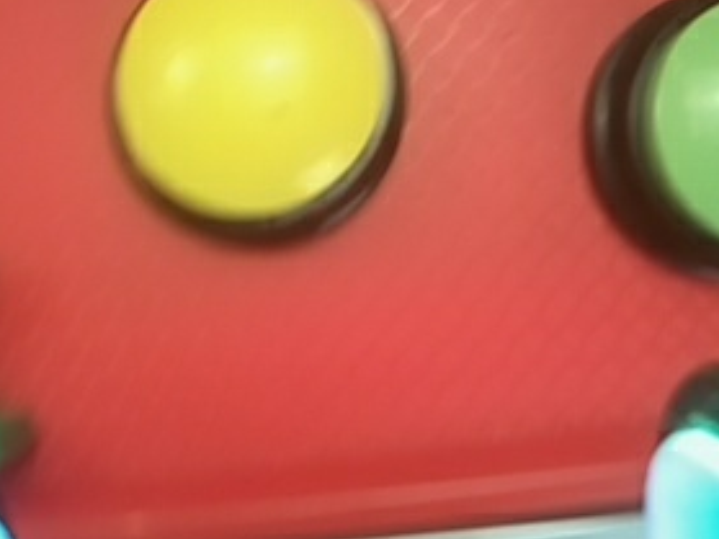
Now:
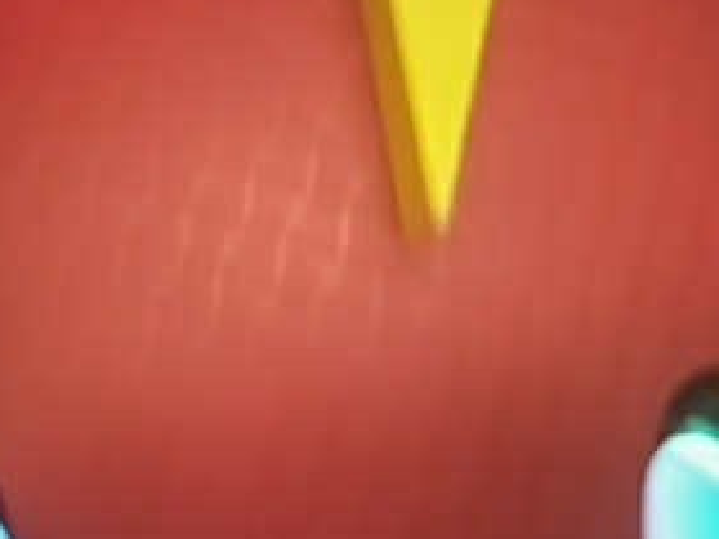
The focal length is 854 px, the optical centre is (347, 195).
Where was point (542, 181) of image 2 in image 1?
out of view
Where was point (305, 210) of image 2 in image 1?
out of view
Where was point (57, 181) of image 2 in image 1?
out of view
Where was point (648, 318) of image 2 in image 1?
out of view
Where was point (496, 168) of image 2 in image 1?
out of view
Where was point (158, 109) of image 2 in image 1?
out of view
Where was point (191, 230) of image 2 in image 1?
out of view
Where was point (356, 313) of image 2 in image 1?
out of view
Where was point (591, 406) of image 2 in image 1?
out of view
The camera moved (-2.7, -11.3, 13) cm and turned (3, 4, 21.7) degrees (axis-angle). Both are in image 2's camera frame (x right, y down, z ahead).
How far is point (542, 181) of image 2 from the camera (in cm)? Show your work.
Same point in image 1: out of view, so can't triangulate
Depth ≈ 14.8 cm
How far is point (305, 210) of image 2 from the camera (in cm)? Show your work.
Same point in image 1: out of view, so can't triangulate
Depth ≈ 14.4 cm
